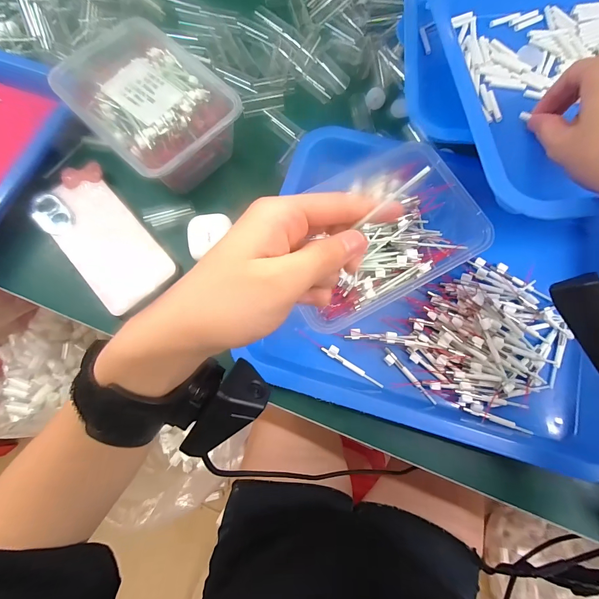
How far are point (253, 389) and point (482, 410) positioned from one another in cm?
20.9

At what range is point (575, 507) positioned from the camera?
0.882 feet

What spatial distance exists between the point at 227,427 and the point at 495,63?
372mm

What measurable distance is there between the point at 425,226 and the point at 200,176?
0.790 ft

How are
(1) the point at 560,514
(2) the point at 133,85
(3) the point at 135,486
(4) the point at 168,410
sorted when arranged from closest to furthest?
(4) the point at 168,410 < (1) the point at 560,514 < (2) the point at 133,85 < (3) the point at 135,486

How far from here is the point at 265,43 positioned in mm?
383

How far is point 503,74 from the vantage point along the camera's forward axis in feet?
0.924

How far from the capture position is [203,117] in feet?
1.049

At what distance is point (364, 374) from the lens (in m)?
0.289

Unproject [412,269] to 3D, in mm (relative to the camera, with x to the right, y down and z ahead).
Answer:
(100, -26, 279)

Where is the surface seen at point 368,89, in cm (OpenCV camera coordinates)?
(7.9, -23.9, 36.5)

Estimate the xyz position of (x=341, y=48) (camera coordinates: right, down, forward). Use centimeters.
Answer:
(5.0, -29.5, 37.8)

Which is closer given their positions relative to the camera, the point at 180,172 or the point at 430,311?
the point at 430,311

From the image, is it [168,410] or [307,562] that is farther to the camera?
[307,562]

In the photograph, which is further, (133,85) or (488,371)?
(133,85)

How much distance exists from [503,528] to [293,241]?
3.365 ft

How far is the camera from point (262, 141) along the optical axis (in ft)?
1.191

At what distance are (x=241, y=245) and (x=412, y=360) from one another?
20.8cm

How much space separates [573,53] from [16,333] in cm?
105.8

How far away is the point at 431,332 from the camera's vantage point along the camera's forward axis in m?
0.295

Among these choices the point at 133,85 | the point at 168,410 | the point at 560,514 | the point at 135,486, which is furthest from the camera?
the point at 135,486

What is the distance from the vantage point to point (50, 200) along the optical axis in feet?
1.113

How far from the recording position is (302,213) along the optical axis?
0.513 feet
